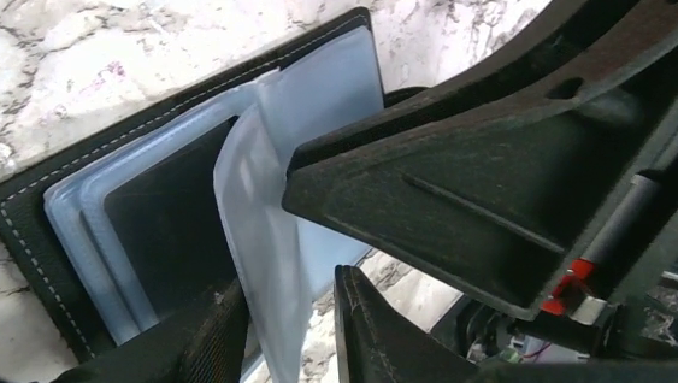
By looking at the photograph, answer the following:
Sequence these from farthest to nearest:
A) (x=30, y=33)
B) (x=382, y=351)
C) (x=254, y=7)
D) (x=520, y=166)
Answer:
(x=254, y=7) → (x=520, y=166) → (x=30, y=33) → (x=382, y=351)

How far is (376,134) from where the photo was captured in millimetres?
165

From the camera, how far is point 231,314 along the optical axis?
0.112 meters

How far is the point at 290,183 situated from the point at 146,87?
0.162ft

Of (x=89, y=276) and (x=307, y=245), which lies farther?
(x=307, y=245)

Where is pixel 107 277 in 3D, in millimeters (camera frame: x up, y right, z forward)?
(-23, -61, 134)

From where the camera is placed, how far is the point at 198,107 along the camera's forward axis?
0.505ft

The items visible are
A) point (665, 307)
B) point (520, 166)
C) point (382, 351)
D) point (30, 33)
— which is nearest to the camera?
point (382, 351)

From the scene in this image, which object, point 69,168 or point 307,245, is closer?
point 69,168

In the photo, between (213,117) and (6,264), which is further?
(213,117)

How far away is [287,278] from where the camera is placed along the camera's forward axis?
0.183m

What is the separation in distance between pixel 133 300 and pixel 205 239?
1.11 inches

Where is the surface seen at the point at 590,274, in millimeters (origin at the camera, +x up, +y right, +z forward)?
(-24, 73, 154)

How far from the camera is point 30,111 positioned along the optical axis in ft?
0.405

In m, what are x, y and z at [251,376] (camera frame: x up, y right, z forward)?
(-0.074, -0.035, 0.203)

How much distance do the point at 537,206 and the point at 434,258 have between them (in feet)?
0.108

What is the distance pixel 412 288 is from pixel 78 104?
21.3 cm

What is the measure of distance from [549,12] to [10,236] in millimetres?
169

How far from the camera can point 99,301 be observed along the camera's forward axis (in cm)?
13.4

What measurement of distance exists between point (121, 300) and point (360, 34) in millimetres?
128

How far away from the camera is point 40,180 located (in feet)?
0.399

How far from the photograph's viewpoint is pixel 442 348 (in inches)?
3.45

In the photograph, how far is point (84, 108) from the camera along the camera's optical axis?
134 millimetres
